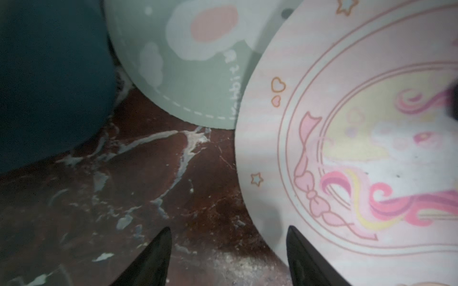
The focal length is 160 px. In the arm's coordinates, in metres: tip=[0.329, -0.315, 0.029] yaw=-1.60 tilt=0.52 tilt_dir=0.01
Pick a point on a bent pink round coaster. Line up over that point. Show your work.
Bent pink round coaster: at (347, 131)
Where the gripper would land: (229, 223)
Gap right in the picture ≈ 0.070 m
Gap up in the picture ≈ 0.056 m
Picture right, in the arm's axes = (cos(yaw), sin(yaw)) = (cos(-1.60), sin(-1.60)) = (-0.029, -1.000)
Picture up, in the arm's axes = (-sin(yaw), cos(yaw)) = (1.000, -0.029)
Move = gap right × picture right + gap up × picture up = 0.070 × (-0.029, -1.000) + 0.056 × (1.000, -0.029) = (0.054, -0.072) m
Target = tip + move = (0.329, -0.315) + (0.054, -0.072) = (0.383, -0.387) m
Length of the move = √(0.054² + (-0.072)²) = 0.090 m
Lined up to begin with (within 0.02 m)? 0.090 ≥ 0.02, so no
